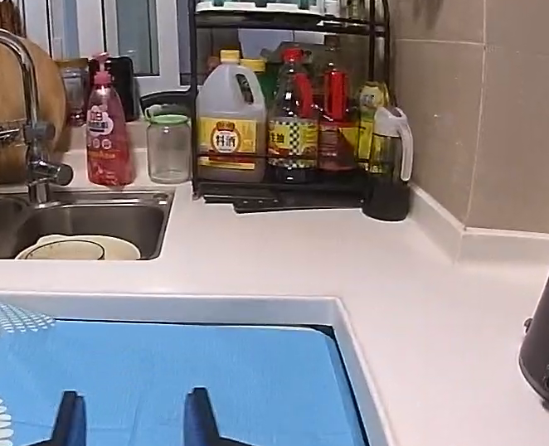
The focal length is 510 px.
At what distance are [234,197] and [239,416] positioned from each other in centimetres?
53.4

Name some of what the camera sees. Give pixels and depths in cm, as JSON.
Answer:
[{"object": "blue patterned table", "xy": [216, 370], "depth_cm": 53.4}]

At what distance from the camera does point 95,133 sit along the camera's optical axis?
3.314ft

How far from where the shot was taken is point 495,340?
562mm

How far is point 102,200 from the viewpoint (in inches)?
39.27

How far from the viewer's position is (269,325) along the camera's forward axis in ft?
2.055

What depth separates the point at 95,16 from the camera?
110.5 centimetres

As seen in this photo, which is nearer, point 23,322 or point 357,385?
point 357,385

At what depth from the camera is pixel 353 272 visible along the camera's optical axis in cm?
70.5

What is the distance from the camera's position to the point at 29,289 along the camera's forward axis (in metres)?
0.588

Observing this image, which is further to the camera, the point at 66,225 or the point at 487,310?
the point at 66,225

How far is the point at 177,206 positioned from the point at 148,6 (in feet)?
1.744

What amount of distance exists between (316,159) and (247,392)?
58.7 cm

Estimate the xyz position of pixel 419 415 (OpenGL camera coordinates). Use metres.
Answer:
(0.139, -0.166, -0.428)

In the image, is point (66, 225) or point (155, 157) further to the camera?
point (155, 157)

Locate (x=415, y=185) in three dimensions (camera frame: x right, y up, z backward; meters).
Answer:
(0.267, 0.073, -0.929)

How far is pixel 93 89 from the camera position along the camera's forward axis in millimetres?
997

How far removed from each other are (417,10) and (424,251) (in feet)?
1.429
